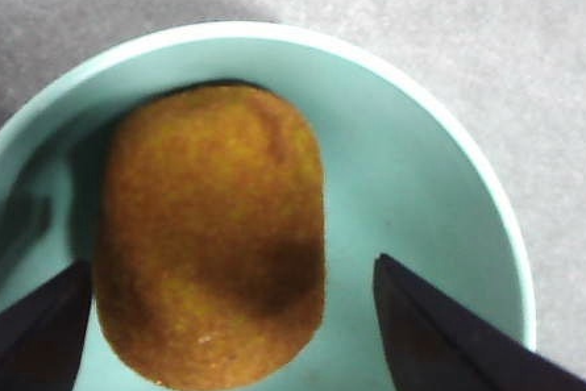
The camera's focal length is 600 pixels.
| lateral gap from the fingertips to the brownish-yellow oval fruit | 0.6 centimetres to the left |
| wrist frame vert delta from the gripper axis to the brownish-yellow oval fruit | 0.7 centimetres up |
| the brownish-yellow oval fruit range from camera | 11.7 centimetres |
